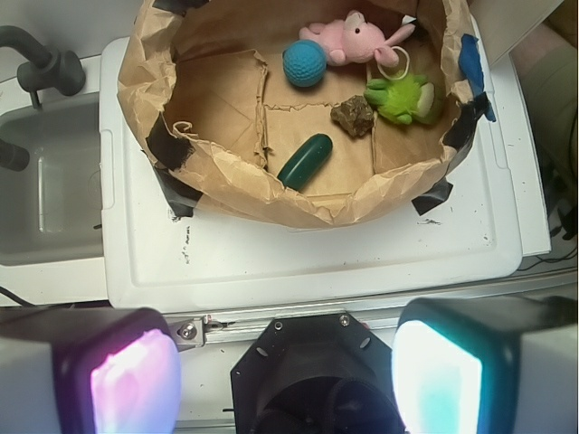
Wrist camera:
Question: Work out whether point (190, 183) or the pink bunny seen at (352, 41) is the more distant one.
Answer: The pink bunny seen at (352, 41)

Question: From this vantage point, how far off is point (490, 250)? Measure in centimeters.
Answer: Roughly 27.5 cm

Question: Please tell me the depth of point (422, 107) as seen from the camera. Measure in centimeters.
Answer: Roughly 26.3 cm

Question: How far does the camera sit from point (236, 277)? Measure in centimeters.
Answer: Roughly 28.4 cm

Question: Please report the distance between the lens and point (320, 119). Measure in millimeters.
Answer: Roughly 290 mm

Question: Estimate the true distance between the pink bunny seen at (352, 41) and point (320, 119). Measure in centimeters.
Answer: Roughly 7.3 cm

